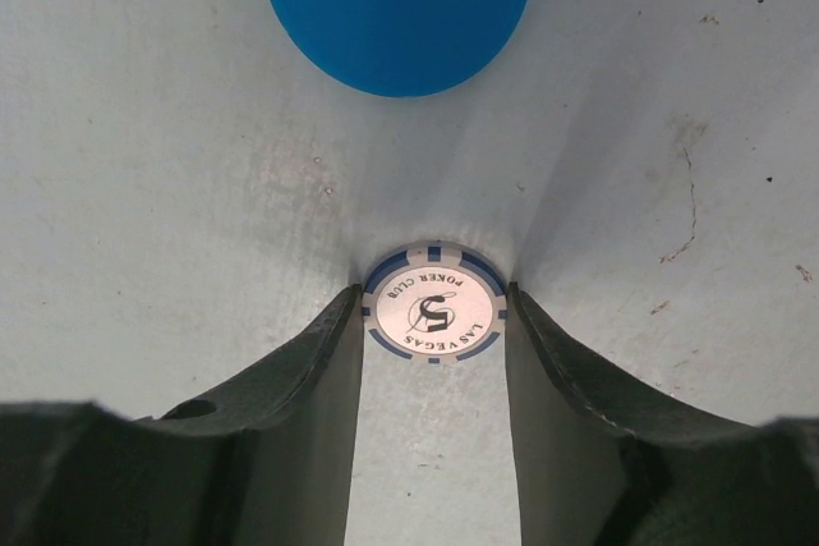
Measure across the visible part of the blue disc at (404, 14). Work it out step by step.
Real size ≈ 4.7 cm
Edges: (276, 14), (521, 14)
Apparent size = 521 - 276 = 245 px
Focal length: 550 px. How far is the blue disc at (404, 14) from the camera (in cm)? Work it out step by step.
Depth = focal length · real size / apparent size = 550 · 4.7 / 245 = 10.6 cm
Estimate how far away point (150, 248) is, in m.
0.144
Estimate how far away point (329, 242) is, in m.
0.141
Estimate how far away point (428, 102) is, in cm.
12.0
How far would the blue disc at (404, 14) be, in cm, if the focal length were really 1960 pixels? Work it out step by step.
Depth = focal length · real size / apparent size = 1960 · 4.7 / 245 = 37.6 cm
